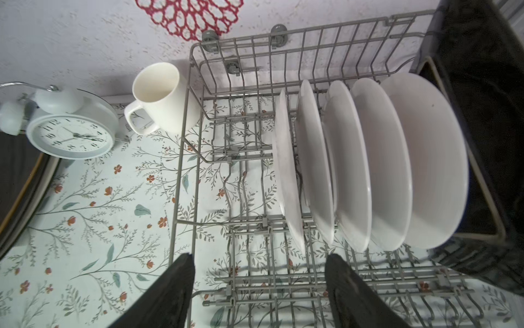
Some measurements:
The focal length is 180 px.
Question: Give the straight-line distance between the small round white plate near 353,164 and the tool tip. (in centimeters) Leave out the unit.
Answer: 10.7

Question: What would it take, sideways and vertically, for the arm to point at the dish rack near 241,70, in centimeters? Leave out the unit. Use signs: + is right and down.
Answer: [-4.1, -7.5]

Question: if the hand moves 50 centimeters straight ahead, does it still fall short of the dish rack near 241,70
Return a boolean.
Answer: false

